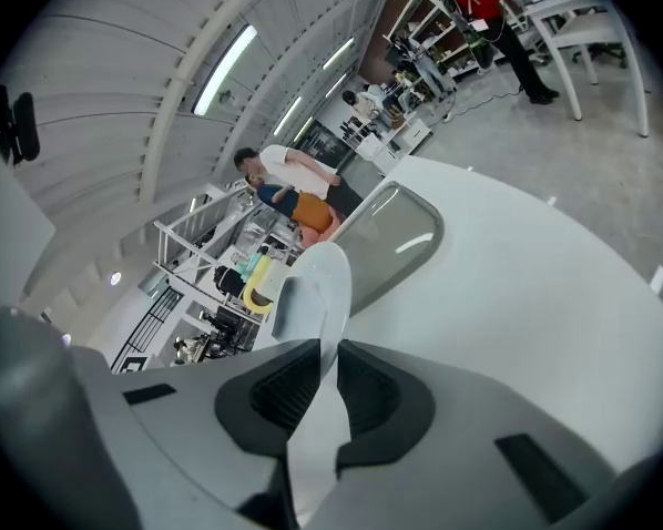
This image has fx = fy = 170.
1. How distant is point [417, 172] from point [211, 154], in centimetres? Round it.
Just about 407cm.
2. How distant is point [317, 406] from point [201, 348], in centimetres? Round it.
Just about 296cm.
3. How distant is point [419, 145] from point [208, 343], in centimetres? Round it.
Just about 441cm.
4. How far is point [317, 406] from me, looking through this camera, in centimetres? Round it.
Estimated at 19cm.
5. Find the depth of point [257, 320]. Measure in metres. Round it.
It's about 1.95m away.
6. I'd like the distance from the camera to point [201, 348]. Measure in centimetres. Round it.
Depth: 208cm.
